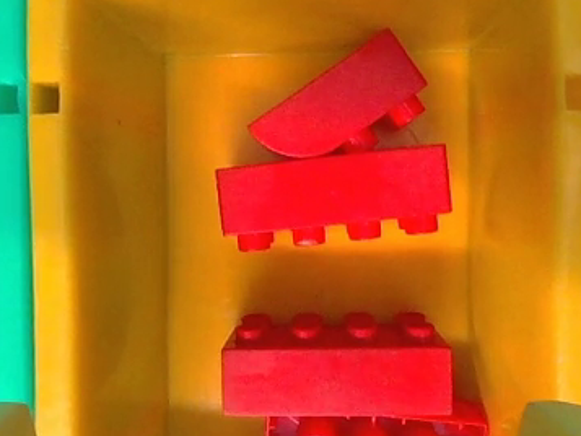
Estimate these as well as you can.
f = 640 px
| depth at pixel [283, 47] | 19.7 cm. |
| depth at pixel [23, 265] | 13.7 cm. |
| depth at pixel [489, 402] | 18.7 cm. |
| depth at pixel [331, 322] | 20.8 cm. |
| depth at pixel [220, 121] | 20.7 cm. |
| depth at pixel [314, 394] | 17.8 cm. |
